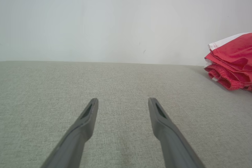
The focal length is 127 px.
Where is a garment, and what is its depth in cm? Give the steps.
Pixel: (245, 62)
Edges: (245, 89), (248, 32)
Size in pixels = √((248 − 245)² + (89 − 32)²) = 57 px
Actual size ≈ 13.9 cm
Distance from the camera = focal length × actual size / size in pixels = 127 × 13.9 / 57 = 31.0 cm
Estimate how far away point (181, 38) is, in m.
0.544
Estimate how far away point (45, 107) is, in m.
0.181
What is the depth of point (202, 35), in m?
0.557
